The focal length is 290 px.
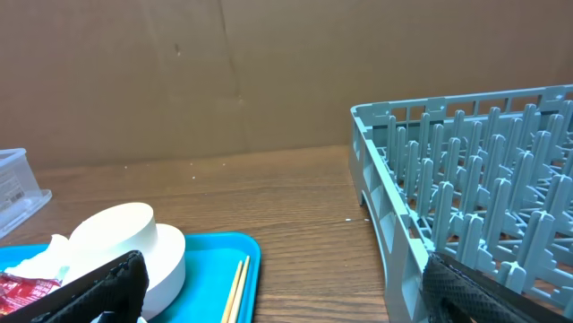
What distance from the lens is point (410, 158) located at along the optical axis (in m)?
0.408

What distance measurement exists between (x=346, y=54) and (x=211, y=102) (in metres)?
0.285

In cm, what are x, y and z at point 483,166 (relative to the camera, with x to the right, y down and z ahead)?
(28.6, 0.9, 41.3)

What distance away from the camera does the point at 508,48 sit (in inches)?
21.02

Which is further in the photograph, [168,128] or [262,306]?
[168,128]

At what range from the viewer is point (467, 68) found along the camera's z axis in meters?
0.553

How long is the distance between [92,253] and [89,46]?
0.476m

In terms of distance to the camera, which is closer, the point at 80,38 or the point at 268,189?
the point at 268,189

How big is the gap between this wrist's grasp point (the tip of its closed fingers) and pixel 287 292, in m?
0.240

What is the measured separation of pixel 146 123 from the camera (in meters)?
0.632

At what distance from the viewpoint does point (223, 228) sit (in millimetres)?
421

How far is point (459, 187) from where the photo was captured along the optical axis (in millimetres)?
393

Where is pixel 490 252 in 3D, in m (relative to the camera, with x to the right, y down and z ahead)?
(0.218, 0.097, 0.304)

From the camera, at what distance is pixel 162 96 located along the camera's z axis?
603 millimetres

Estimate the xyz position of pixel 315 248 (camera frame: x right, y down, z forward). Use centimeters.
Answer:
(4.0, 11.0, 36.4)

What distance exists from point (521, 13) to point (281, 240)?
573mm

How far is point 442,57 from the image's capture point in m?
0.546

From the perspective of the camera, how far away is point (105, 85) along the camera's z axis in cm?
59.8

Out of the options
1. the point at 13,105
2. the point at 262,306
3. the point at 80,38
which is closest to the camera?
the point at 262,306

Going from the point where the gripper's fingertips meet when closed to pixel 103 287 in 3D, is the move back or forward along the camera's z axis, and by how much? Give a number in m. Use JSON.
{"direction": "back", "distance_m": 0.021}

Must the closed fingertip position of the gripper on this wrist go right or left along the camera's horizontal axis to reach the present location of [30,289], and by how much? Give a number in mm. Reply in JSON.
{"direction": "left", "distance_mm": 279}

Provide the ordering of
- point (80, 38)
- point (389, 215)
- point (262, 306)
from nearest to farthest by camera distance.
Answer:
point (389, 215), point (262, 306), point (80, 38)

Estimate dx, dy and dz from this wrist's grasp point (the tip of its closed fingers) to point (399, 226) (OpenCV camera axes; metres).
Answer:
(0.093, 0.018, 0.138)

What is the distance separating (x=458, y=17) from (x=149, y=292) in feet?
2.069

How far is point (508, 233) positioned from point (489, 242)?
0.050 metres

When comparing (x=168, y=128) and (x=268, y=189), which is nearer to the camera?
(x=268, y=189)

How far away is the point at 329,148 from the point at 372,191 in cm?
28.1
